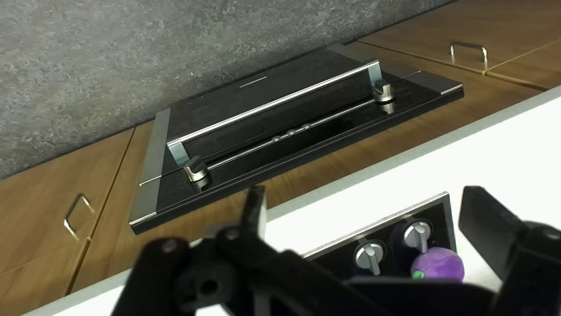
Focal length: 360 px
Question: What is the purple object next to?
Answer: The purple object is next to the silver knobs on the black panel set in the white counter.

Question: distance camera the cooktop seen at (398, 219)
I need it in centimetres. Answer in a sentence.
Answer: I'd estimate 50.5 centimetres.

Question: How far is the spot at pixel (118, 150) from me, looking through this camera in centimetres? Answer in a sentence.
Answer: The camera is 103.3 centimetres from the spot at pixel (118, 150).

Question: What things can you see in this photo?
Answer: Oven, wooden cabinets, white countertop, cooktop knobs, purple toy vegetable, black gripper

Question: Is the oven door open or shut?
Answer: Shut

Question: Estimate how far from the lens the spot at pixel (59, 82) is. I need it in centimetres. Tell me briefly.
Answer: 116.3 centimetres, roughly.

Question: Is the spot at pixel (278, 118) further away from the camera than the spot at pixel (261, 296)?
Answer: yep

